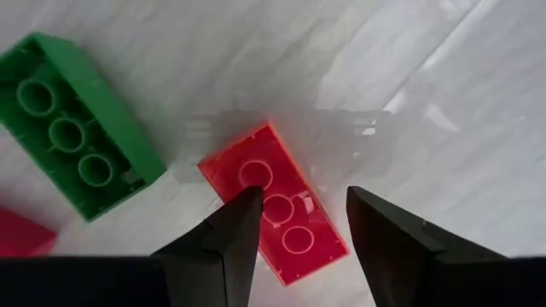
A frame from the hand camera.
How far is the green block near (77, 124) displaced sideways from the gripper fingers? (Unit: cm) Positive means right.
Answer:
-7.7
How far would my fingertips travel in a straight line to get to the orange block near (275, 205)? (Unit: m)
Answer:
0.010
